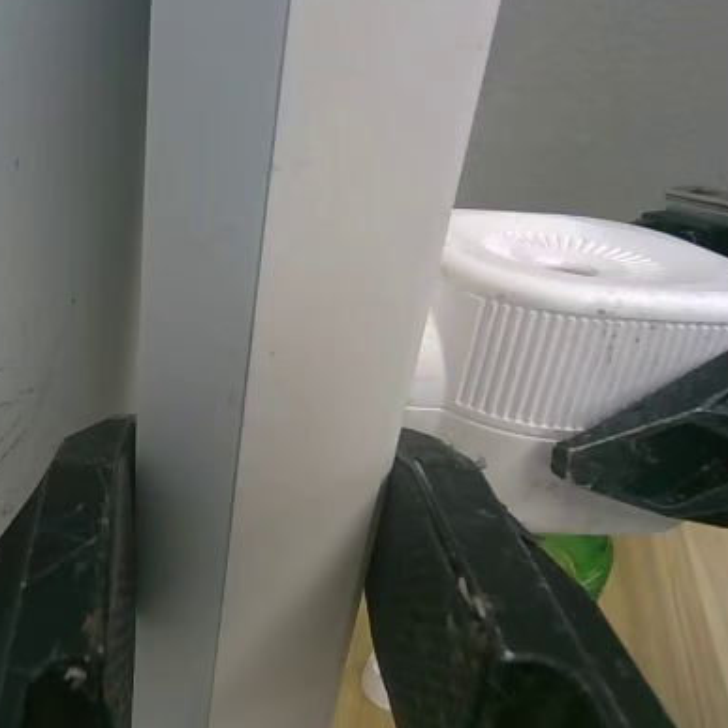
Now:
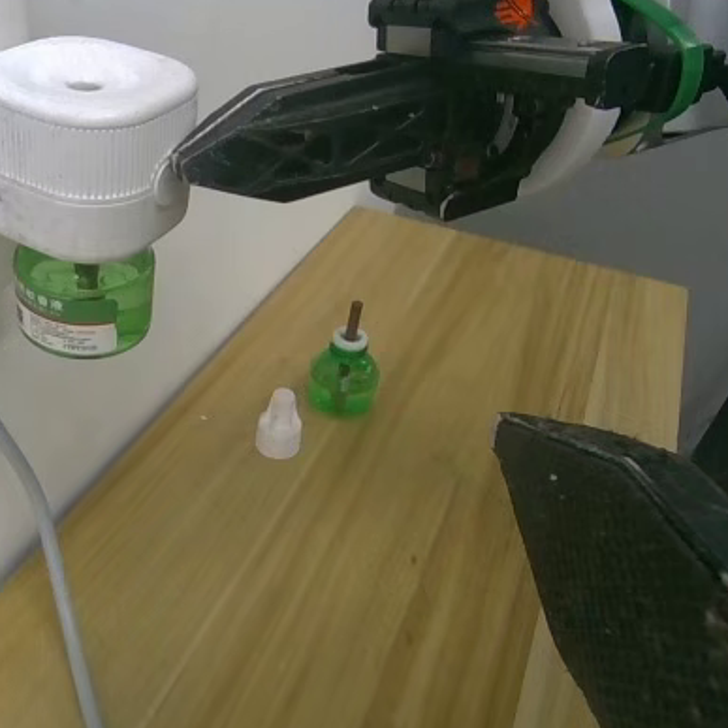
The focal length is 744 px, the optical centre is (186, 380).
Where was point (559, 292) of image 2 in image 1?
hidden
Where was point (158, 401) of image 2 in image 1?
hidden
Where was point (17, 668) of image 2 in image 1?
out of view
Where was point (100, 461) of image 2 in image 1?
hidden
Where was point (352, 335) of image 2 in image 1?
hidden
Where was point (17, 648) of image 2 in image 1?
out of view
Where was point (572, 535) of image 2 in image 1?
on the gripper
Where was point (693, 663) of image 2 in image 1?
on the gripper
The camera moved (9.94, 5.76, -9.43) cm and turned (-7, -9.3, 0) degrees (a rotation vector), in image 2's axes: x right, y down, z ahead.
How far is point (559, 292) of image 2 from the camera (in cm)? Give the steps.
Same point in image 1: hidden, so can't triangulate
Depth ≈ 58.9 cm
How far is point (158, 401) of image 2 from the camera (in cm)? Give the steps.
Same point in image 1: hidden, so can't triangulate
Depth ≈ 45.9 cm
